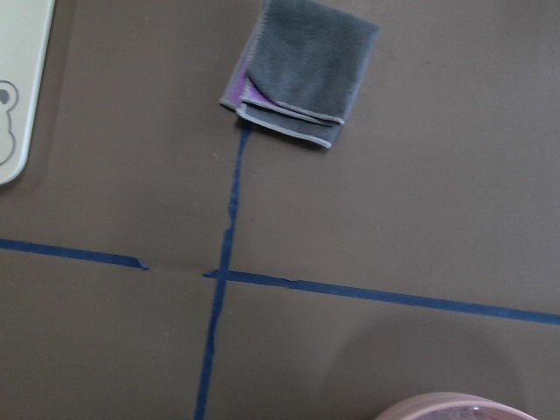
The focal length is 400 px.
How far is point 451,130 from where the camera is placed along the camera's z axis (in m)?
0.413

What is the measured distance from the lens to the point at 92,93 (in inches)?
16.42

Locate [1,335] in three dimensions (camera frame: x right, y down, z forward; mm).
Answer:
(-278, 126, 400)

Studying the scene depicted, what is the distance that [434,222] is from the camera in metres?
0.407

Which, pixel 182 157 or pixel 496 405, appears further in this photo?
pixel 182 157

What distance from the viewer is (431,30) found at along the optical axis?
1.383 feet

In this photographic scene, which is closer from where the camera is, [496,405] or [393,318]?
[496,405]

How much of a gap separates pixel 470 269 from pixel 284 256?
185 millimetres

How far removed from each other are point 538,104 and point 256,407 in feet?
1.371

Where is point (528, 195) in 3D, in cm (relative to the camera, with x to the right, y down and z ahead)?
(25.0, -1.3, 40.9)

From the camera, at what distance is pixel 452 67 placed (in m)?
0.418

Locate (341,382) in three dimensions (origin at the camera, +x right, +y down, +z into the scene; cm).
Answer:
(5.9, 17.0, 39.6)

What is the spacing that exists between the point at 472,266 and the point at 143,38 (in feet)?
1.340

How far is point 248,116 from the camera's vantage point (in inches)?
15.85

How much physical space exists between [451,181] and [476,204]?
3.3cm

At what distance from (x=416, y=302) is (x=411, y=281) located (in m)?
0.021

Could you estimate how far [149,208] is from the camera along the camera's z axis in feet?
1.341

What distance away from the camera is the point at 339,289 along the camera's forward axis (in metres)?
0.402

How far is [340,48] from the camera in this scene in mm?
405

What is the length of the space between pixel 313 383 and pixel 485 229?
229mm

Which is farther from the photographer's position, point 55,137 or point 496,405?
point 55,137
